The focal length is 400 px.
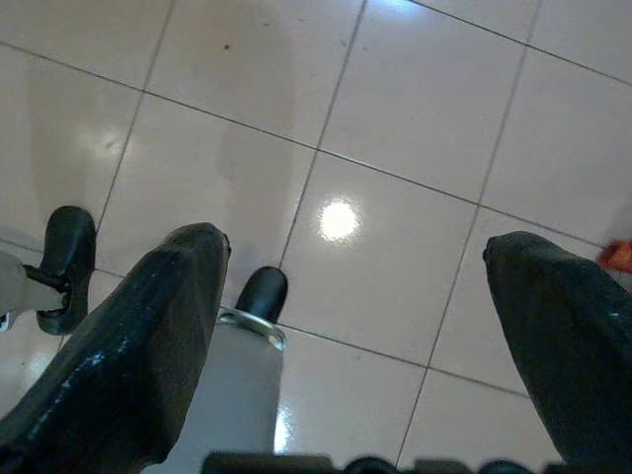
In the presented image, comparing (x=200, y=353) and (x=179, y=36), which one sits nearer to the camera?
(x=200, y=353)

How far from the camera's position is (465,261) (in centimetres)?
68.3

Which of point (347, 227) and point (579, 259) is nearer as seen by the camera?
point (579, 259)

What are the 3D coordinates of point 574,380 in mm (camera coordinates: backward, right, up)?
(-71, 45, -26)

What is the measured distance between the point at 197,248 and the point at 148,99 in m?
0.626

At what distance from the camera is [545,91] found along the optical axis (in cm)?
69.3

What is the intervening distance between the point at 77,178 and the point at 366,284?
18.92 inches

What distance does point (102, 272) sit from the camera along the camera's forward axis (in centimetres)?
62.0

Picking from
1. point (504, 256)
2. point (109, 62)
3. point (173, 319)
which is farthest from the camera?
point (109, 62)

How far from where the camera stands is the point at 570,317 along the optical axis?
0.223ft

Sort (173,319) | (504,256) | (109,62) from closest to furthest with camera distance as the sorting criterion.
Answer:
(173,319), (504,256), (109,62)

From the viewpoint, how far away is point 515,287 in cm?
8.7

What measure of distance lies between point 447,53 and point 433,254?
0.336 m

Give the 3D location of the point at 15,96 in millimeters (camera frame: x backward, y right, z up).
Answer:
(-603, -448, 202)

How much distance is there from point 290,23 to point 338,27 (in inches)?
3.02

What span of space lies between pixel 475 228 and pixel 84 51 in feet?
2.234

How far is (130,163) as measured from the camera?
2.042 feet

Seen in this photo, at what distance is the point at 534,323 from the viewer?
0.260 ft

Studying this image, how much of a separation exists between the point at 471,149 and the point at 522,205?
0.133m

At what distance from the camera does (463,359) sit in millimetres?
684

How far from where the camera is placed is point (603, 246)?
0.703 metres

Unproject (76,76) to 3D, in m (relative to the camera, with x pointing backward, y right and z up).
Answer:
(-0.612, -0.363, 0.235)

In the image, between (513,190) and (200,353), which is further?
(513,190)
